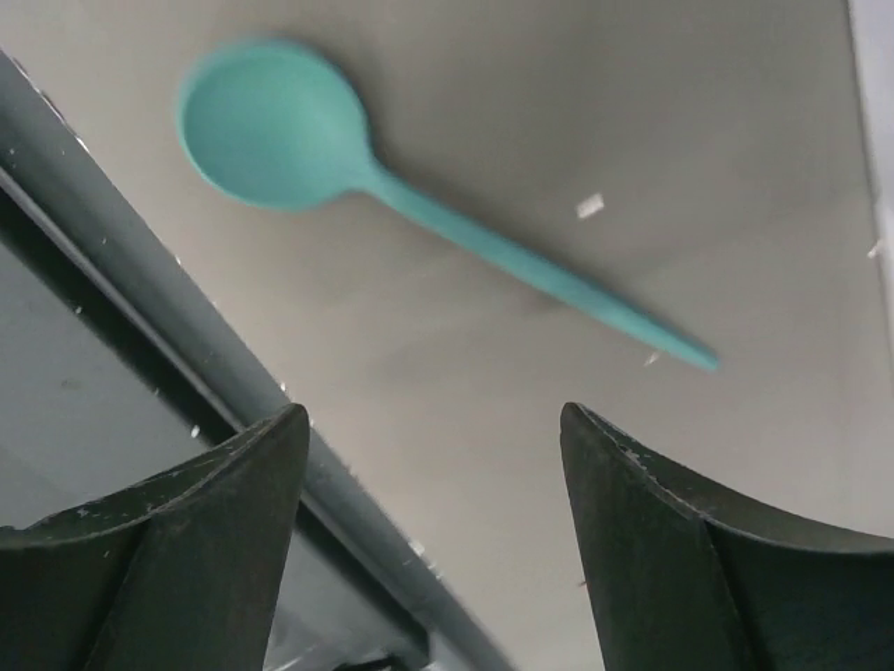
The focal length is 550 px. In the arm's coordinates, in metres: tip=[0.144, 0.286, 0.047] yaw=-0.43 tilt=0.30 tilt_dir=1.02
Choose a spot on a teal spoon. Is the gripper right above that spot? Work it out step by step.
Teal spoon: at (271, 119)
Spot straight below the gripper: (430, 335)
Gap right in the image ≈ -0.039 m
Gap up in the image ≈ 0.070 m
Image right, in the arm's axes = (cos(yaw), sin(yaw)) = (cos(-0.43), sin(-0.43)) = (0.909, -0.417)
Image up, in the arm's axes = (-sin(yaw), cos(yaw)) = (0.417, 0.909)
Move = gap right × image right + gap up × image up = -0.039 × (0.909, -0.417) + 0.070 × (0.417, 0.909) = (-0.006, 0.080) m
Target = tip + move = (0.144, 0.286) + (-0.006, 0.080) = (0.138, 0.366) m
Length of the move = √((-0.006)² + 0.080²) = 0.080 m
Lined up (within 0.02 m)? 0.080 ≥ 0.02, so no
